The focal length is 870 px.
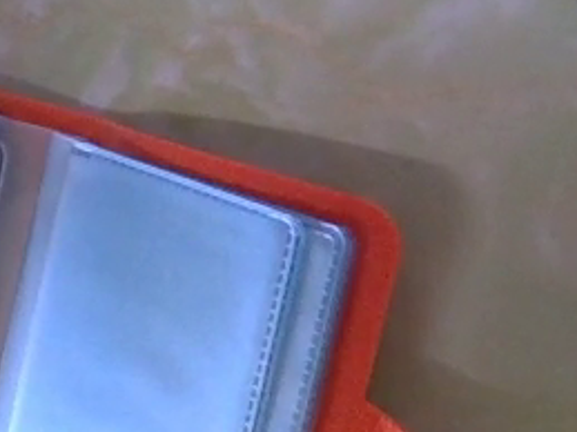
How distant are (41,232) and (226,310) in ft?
0.149

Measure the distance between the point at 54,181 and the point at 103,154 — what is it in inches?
0.52

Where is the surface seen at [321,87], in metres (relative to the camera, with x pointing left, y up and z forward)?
(-0.006, 0.022, 0.154)

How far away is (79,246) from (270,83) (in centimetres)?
4.5

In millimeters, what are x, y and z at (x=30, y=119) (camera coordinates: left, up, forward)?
(48, 18, 175)

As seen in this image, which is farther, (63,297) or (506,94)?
(63,297)

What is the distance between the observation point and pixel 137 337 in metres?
0.153

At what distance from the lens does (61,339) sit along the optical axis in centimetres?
16.3

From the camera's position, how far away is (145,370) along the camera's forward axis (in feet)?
0.495

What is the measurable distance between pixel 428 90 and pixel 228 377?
2.26 inches

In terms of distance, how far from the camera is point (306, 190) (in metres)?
0.149

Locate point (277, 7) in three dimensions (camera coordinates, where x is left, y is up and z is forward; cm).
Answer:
(0.1, 3.7, 15.9)

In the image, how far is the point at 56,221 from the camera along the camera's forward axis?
166 millimetres

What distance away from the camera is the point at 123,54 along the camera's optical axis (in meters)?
0.174

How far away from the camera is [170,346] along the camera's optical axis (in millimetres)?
148

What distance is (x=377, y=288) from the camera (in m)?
0.138

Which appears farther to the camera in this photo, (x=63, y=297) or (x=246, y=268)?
(x=63, y=297)

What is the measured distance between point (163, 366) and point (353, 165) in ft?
0.153

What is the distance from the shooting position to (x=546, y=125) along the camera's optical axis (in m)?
0.135
